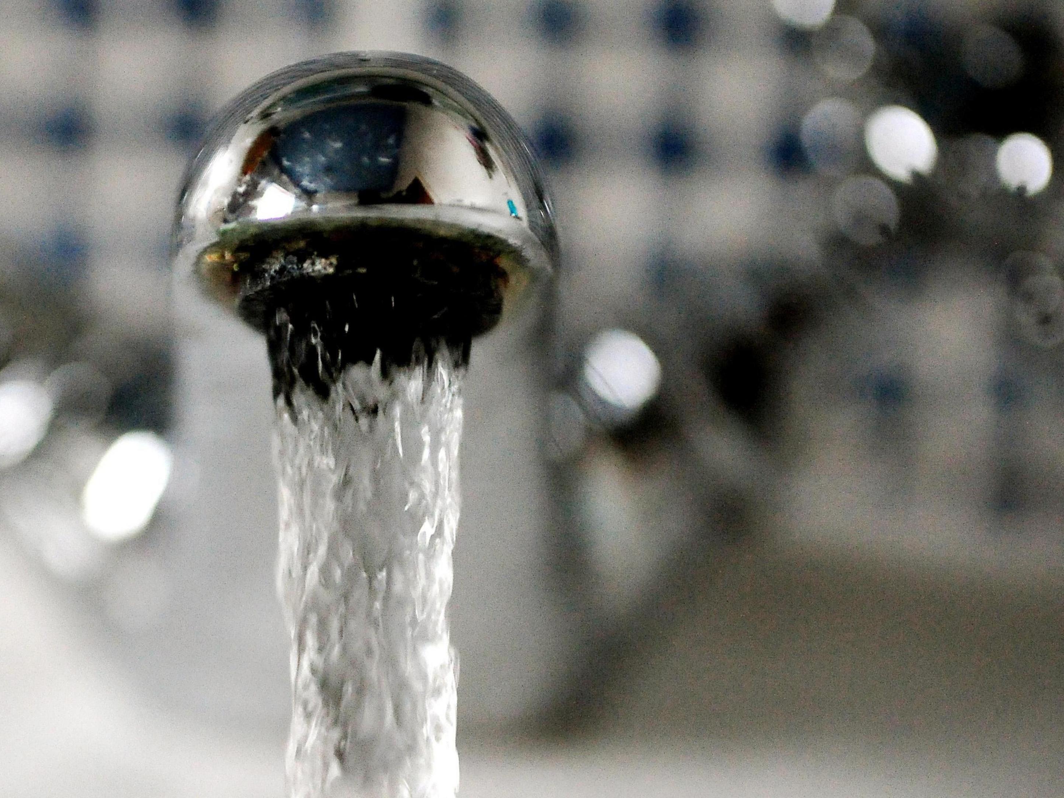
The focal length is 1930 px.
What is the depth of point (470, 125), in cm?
16.3
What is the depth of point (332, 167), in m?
0.158
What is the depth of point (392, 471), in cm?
18.2
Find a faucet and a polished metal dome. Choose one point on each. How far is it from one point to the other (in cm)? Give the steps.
Faucet: at (357, 251), depth ≈ 16.2 cm
Polished metal dome: at (362, 172), depth ≈ 15.8 cm
Difference in the image plane ≈ 0.6 cm
Depth difference = 16.2 - 15.8 = 0.4 cm
Distance = √(difference in the image plane² + depth difference²) = √(0.6² + 0.4²) = 0.7 cm
